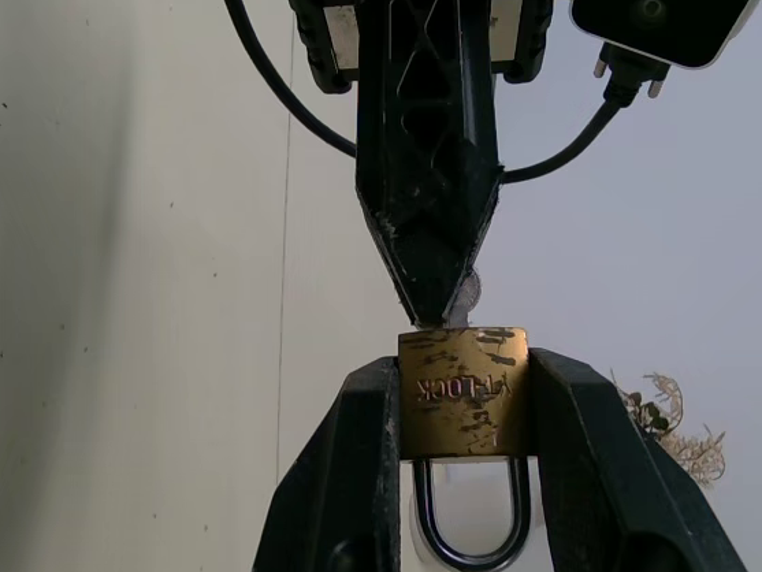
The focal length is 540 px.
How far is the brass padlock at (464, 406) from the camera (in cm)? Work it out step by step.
Actual span ≈ 2.2 cm
Opposite edges: (462, 327), (466, 456)
Apparent span = √((466 - 462)² + (456 - 327)²) = 129 px
Depth = focal length · actual span / apparent span = 540 · 2.2 / 129 = 9.2 cm
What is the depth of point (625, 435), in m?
0.069
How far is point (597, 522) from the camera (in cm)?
6.5
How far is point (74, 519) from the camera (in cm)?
17.7
